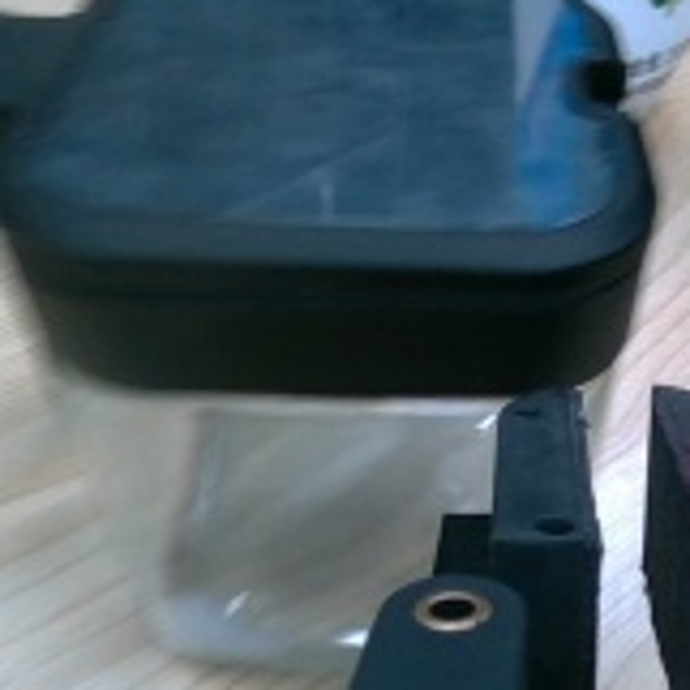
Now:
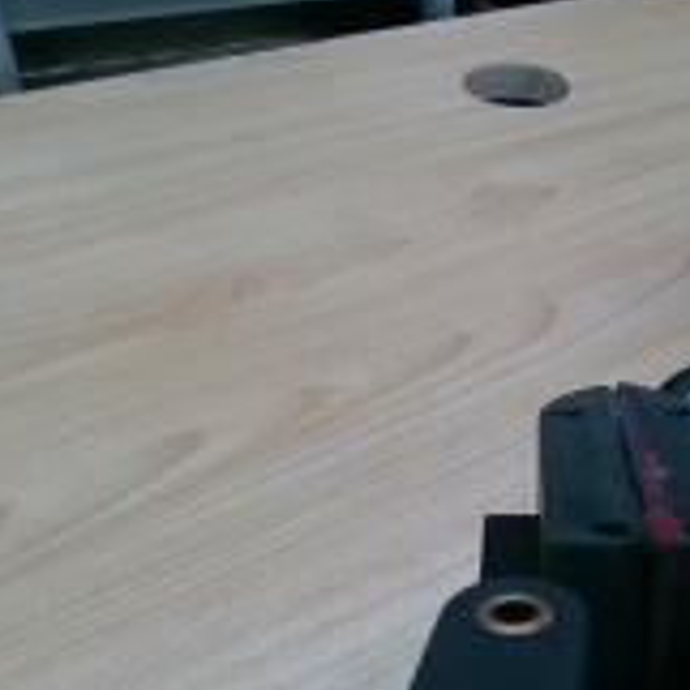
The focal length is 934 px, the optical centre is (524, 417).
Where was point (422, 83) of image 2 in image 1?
out of view
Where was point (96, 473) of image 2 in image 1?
out of view
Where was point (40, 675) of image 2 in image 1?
out of view
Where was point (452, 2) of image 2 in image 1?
out of view
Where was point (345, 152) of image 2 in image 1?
out of view
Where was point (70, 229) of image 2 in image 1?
out of view
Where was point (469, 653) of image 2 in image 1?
on the gripper
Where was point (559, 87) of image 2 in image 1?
out of view
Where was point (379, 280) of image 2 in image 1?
out of view
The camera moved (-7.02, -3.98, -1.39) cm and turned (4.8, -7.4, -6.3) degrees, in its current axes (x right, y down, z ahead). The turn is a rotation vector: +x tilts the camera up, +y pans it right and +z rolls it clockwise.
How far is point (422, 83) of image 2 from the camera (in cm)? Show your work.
Same point in image 1: out of view, so can't triangulate
Depth ≈ 42.2 cm
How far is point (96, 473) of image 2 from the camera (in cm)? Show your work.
Same point in image 1: out of view, so can't triangulate
Depth ≈ 23.5 cm
